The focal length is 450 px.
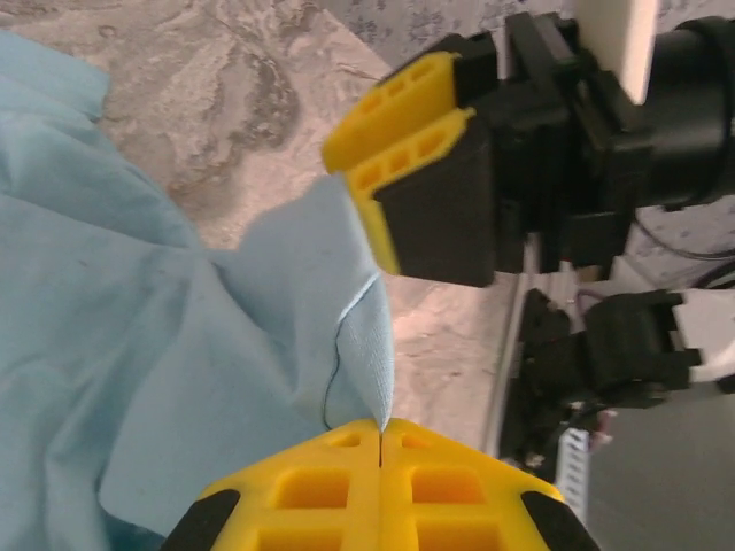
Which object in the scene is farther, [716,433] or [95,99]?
[716,433]

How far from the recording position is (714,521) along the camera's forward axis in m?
0.54

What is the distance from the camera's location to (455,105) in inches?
6.61

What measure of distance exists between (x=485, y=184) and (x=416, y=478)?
0.281 ft

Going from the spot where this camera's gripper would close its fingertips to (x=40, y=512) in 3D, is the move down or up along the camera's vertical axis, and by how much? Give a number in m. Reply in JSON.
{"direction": "down", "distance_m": 0.080}

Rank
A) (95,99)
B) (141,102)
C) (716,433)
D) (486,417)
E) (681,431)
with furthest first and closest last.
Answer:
1. (716,433)
2. (681,431)
3. (486,417)
4. (141,102)
5. (95,99)

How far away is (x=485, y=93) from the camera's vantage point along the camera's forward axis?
0.542 feet

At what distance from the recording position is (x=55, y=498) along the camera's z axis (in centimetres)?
21.8

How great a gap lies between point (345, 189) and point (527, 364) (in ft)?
1.18

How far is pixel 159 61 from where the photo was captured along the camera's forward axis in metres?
0.36

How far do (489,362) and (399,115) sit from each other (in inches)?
12.48

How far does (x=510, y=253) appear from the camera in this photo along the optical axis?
0.15m

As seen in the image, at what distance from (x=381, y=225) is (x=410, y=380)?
0.836 feet

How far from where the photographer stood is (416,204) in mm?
135

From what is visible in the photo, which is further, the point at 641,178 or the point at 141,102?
the point at 141,102

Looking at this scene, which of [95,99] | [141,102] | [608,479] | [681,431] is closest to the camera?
[95,99]

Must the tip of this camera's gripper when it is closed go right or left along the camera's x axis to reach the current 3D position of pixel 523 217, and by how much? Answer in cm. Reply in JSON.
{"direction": "right", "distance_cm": 4.6}

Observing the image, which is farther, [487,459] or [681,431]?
[681,431]

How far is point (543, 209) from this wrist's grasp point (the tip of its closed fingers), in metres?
0.09

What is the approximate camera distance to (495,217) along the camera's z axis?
141mm

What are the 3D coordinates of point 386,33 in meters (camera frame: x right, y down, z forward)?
(0.017, -0.310, 0.573)

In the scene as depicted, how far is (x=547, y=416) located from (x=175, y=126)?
16.19 inches

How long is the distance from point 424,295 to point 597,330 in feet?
0.49

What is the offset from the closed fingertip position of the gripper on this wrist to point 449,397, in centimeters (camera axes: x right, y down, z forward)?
(6.5, 7.0, 29.7)

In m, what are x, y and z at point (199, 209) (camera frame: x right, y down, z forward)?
(-0.127, -0.049, 0.328)

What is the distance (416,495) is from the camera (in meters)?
0.07

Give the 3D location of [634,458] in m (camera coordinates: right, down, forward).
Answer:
(0.297, 0.207, 0.507)
